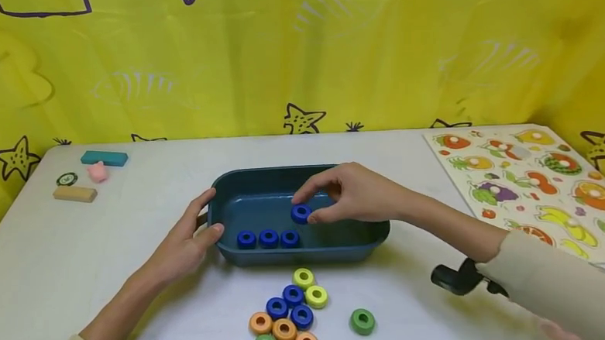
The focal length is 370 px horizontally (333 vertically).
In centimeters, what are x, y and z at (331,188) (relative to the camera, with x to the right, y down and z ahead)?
(3.7, 2.7, 52.4)

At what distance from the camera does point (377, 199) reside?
465 mm

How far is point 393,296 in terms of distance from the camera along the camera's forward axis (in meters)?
0.530

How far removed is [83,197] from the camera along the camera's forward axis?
594 mm

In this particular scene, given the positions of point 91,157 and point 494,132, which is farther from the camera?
point 494,132

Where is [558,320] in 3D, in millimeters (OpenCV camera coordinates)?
(222, 147, 402)

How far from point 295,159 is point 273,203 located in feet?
0.395

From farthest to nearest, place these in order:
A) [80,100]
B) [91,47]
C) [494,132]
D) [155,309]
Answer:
[494,132], [80,100], [91,47], [155,309]

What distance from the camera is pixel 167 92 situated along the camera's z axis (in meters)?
0.625

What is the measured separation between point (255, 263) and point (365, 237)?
16.7cm

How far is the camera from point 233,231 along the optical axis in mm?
575

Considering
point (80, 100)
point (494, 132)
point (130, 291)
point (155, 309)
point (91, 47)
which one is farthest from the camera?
point (494, 132)

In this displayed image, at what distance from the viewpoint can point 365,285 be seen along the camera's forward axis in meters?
0.539

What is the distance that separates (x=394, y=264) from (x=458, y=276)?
0.383 ft

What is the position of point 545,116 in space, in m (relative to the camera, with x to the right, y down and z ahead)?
(0.448, -0.118, 0.801)

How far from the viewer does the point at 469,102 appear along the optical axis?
29.32 inches

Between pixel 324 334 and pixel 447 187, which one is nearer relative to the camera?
pixel 324 334

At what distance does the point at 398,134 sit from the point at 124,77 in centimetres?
52.9

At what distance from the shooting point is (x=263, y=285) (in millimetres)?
518

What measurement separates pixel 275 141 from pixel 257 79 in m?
0.149

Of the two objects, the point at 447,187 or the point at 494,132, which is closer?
the point at 447,187

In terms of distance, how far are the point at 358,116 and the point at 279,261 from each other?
362 mm

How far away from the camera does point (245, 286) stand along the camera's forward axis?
51.3cm
